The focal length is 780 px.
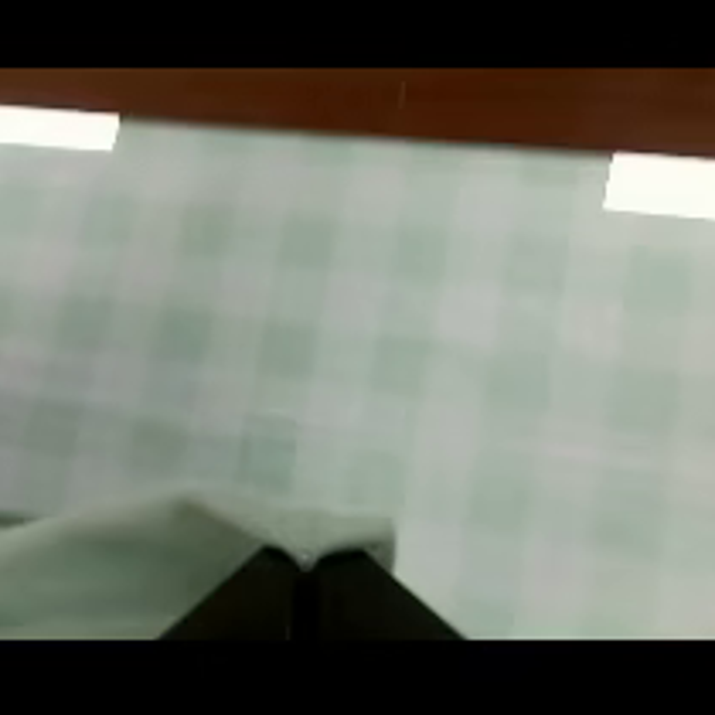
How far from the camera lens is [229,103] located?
58.5 centimetres

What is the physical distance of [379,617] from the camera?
0.137 m

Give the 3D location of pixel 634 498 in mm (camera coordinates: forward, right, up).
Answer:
(486, 169, -87)

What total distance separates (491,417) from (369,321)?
0.335 ft

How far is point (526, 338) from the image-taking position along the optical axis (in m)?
0.514

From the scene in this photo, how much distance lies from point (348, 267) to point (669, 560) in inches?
10.70

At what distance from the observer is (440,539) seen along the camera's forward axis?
0.491 m

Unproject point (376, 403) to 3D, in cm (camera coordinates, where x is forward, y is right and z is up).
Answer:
(51.4, 1.2, -3.0)

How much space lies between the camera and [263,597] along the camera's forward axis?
0.144 metres

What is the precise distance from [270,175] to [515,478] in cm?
26.9

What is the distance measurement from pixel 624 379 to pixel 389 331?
0.150m

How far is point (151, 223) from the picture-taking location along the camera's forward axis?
565mm

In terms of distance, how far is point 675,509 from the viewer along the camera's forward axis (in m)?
0.483

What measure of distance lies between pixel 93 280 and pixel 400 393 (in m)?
0.236

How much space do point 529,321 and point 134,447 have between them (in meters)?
0.277

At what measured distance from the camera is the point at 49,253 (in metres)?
0.566

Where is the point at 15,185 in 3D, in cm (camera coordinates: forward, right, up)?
(58.5, -26.0, 13.1)

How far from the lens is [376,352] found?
0.522 metres
